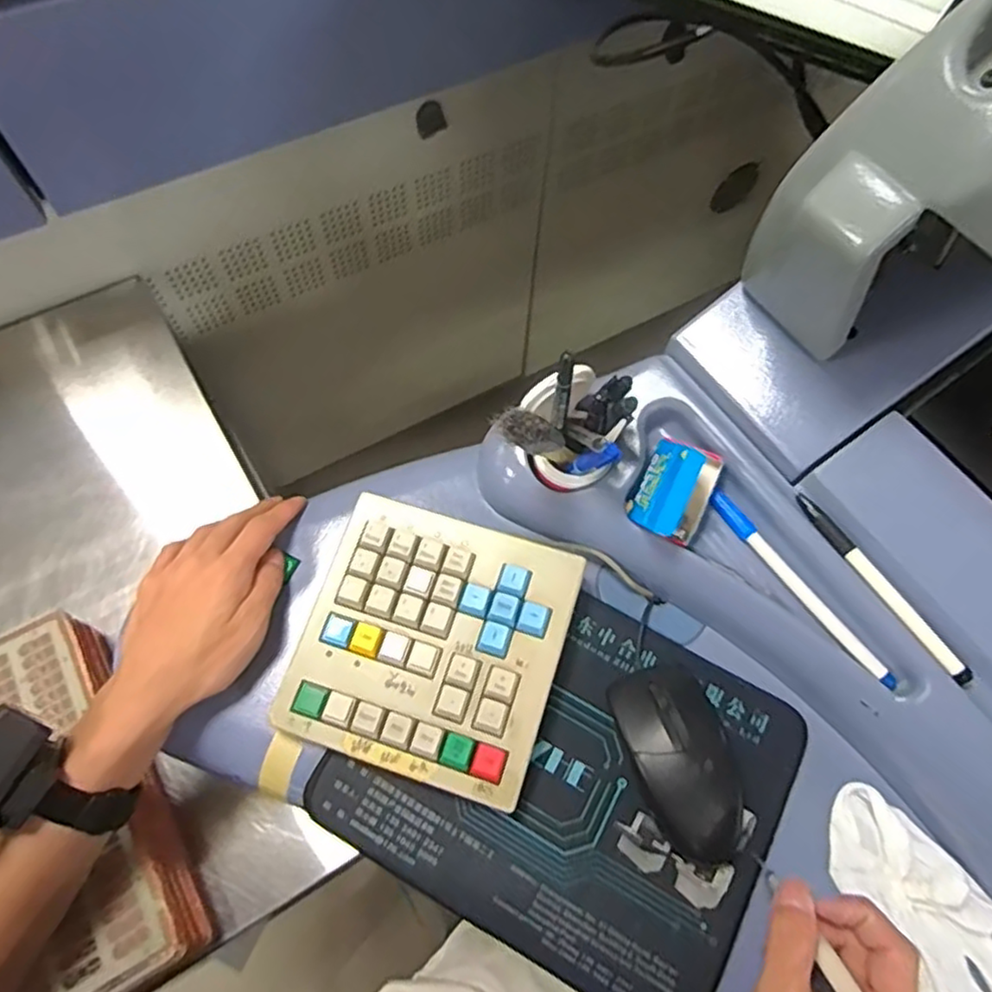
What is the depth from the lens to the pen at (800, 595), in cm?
41.3
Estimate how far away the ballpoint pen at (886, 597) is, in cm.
39.5
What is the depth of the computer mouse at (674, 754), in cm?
40.5
